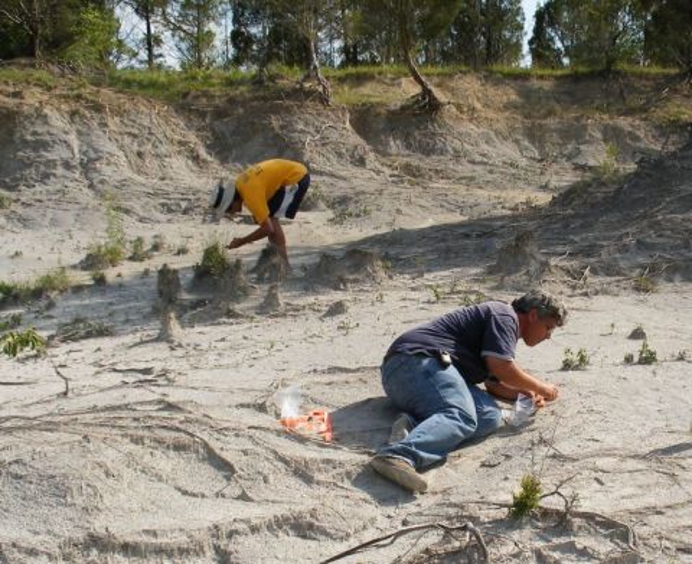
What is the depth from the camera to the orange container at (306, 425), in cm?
492.6
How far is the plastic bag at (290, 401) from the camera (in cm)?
519.1
